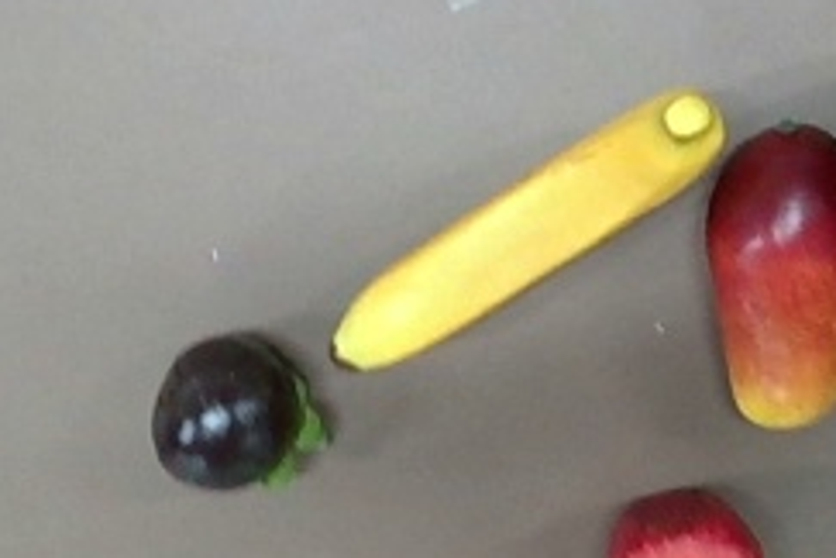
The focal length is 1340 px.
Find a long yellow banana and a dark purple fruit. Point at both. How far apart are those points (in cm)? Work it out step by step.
Long yellow banana: at (651, 149), depth ≈ 50.7 cm
Dark purple fruit: at (232, 415), depth ≈ 52.7 cm
Offset in the image plane ≈ 19.4 cm
Depth offset = 52.7 - 50.7 = 2.0 cm
Distance = sqrt(offset in the image plane^2 + depth offset^2) = sqrt(19.4^2 + 2.0^2) = 19.5 cm
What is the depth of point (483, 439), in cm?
57.8
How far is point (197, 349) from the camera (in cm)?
54.6
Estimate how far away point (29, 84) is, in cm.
56.9
